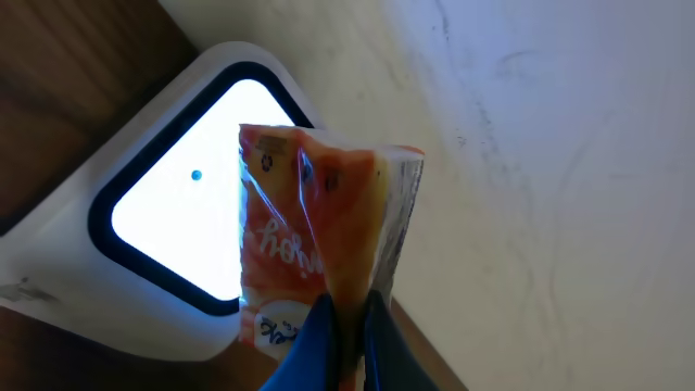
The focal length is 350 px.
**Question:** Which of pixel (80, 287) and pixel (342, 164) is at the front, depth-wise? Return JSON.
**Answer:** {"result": "pixel (342, 164)"}

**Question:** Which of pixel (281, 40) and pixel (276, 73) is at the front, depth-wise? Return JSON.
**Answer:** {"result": "pixel (276, 73)"}

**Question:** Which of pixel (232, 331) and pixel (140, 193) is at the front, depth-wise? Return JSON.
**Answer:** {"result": "pixel (140, 193)"}

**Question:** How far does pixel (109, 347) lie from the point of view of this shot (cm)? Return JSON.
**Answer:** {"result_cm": 16.1}

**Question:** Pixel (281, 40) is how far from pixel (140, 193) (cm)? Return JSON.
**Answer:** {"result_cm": 12.1}

